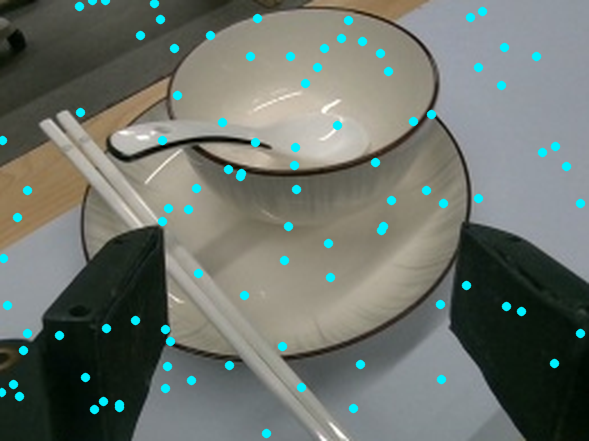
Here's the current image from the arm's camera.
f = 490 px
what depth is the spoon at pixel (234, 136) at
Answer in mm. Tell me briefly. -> Its depth is about 194mm.
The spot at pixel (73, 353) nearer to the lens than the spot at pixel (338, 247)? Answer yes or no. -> Yes.
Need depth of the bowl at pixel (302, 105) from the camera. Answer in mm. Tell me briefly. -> That's 253mm.
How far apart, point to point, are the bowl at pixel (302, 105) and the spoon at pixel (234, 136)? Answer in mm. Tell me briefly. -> The distance is about 69mm.
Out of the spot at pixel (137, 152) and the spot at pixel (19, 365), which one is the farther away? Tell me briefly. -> The spot at pixel (137, 152) sits farther back.
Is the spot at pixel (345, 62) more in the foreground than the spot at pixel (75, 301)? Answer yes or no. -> No.
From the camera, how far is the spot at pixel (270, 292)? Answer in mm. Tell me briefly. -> 219mm from the camera.
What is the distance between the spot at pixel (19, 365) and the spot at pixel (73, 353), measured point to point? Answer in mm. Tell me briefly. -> My estimate is 7mm.
